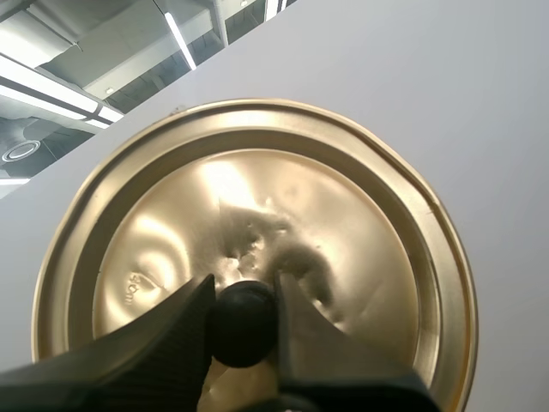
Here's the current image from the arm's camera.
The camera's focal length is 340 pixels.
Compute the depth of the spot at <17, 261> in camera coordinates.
~34.0 cm
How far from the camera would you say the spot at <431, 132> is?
~36.6 cm
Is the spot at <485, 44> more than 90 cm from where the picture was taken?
no
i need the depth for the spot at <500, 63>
~38.2 cm
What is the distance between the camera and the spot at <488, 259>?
~33.9 cm
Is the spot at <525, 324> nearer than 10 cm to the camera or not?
no
